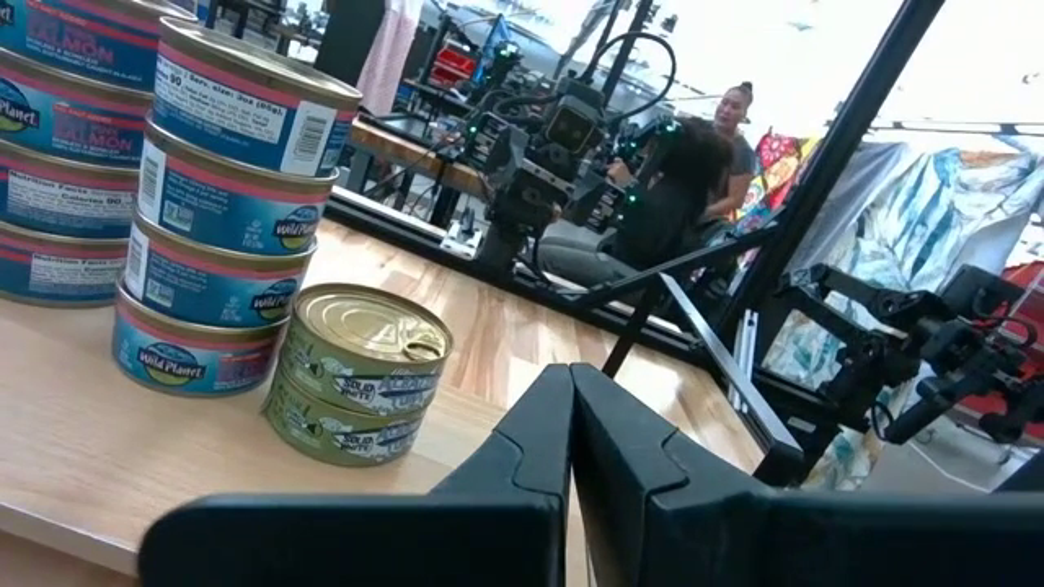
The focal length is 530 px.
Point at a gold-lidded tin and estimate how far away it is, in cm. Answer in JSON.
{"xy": [349, 439], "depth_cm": 26.6}
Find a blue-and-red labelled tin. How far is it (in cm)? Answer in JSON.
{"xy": [255, 106], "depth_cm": 21.7}
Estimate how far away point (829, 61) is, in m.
4.387
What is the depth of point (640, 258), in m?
2.049
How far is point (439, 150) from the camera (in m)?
1.913
